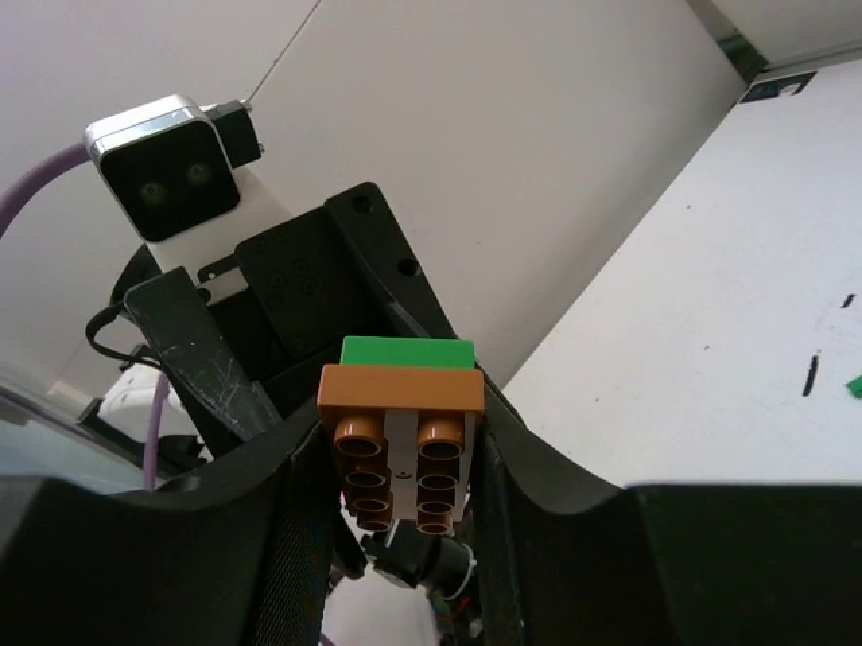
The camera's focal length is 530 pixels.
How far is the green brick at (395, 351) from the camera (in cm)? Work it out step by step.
True span ≈ 3.1 cm
Edges: (342, 350), (473, 354)
Span in the image = sqrt((473 - 342)^2 + (354 - 350)^2) = 131 px
Distance from the camera = focal length * true span / span in the image = 530 * 3.1 / 131 = 12.5 cm
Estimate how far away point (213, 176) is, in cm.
20.4
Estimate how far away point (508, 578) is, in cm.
7.2
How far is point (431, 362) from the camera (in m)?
0.123
